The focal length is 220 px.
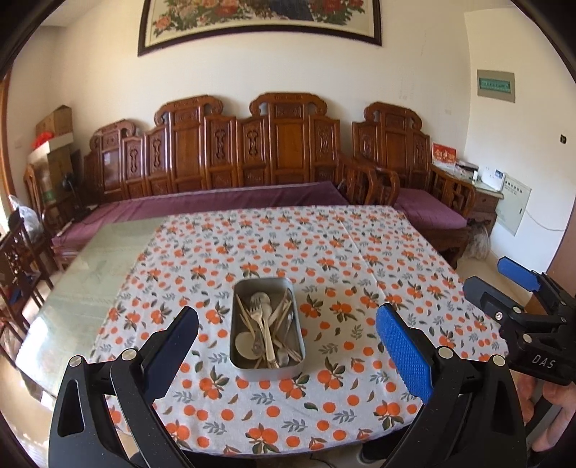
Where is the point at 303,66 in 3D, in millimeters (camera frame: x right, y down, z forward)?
(110, -1223, 1151)

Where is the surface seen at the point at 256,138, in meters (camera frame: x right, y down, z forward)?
(-0.204, -0.709, 1.340)

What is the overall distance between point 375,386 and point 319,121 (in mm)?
1488

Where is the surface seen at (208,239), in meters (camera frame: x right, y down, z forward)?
(-0.257, -0.016, 0.687)

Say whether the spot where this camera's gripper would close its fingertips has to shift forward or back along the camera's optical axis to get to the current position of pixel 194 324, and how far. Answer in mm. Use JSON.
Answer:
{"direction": "back", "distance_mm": 23}

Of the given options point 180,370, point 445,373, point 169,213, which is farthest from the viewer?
point 169,213

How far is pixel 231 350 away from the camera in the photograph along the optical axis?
1.059 feet

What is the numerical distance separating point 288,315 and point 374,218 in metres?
0.574

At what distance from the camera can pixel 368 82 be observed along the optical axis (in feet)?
3.993

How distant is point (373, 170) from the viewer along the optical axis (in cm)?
95.4

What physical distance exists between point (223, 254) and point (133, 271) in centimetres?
29.2

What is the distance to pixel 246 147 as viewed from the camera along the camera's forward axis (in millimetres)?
1355

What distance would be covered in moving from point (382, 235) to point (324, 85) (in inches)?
47.06

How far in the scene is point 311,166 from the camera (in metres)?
1.433

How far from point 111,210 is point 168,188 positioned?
47.3 centimetres

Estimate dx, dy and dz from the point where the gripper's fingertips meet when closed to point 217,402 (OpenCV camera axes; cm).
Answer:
(-11.4, 22.4, 15.3)

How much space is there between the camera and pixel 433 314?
16.80 inches

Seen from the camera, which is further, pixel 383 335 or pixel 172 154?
pixel 172 154

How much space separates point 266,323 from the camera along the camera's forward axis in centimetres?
40.0

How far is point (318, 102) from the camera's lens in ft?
4.134

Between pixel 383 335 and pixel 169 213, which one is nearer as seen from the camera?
pixel 383 335

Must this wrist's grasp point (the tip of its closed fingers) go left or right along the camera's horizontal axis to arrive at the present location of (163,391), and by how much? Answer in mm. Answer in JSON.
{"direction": "left", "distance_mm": 51}

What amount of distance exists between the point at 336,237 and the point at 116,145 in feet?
5.721

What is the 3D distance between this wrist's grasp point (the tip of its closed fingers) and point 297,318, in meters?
0.270

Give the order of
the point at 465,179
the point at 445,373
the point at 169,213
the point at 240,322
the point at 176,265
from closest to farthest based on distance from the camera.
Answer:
1. the point at 445,373
2. the point at 240,322
3. the point at 176,265
4. the point at 169,213
5. the point at 465,179

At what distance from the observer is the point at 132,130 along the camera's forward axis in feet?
3.903

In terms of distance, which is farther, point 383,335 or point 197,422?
point 197,422
